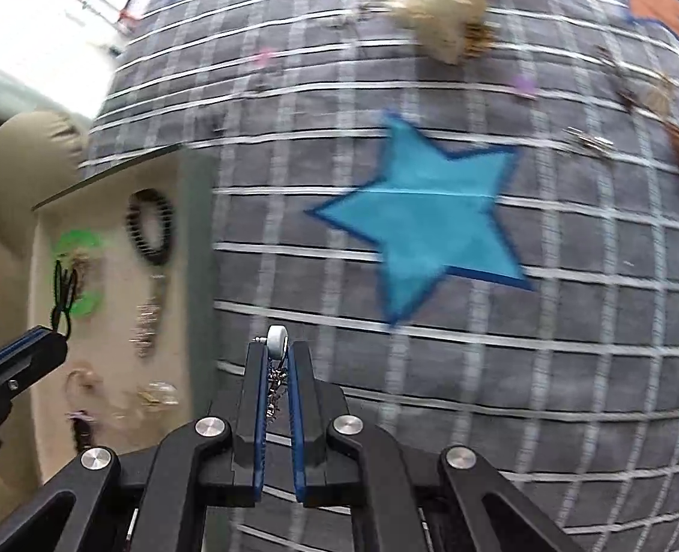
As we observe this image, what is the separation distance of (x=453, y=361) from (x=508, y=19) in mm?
243

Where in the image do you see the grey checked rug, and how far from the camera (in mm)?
[525, 333], 187 mm

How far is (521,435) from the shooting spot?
0.587 feet

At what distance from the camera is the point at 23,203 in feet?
1.37

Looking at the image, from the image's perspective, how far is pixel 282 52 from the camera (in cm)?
24.9

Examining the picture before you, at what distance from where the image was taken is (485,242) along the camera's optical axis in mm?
198

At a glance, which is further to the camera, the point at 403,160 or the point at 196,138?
the point at 196,138

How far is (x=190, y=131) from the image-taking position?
0.854ft

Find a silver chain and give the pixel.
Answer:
(277, 342)

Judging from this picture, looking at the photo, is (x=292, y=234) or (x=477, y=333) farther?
(x=292, y=234)

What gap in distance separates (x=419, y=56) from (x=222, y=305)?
219mm

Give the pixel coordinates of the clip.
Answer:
[65, 294]

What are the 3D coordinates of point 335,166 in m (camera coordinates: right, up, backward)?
(-0.001, 0.068, -0.227)

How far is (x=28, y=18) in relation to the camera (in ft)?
1.83

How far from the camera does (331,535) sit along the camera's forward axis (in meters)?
0.20

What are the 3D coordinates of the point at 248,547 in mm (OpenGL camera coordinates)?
(-54, -195, -207)

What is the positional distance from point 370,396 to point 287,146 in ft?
0.55

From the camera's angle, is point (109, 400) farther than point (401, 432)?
Yes

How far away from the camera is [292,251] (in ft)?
0.74

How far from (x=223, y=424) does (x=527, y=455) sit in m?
0.18
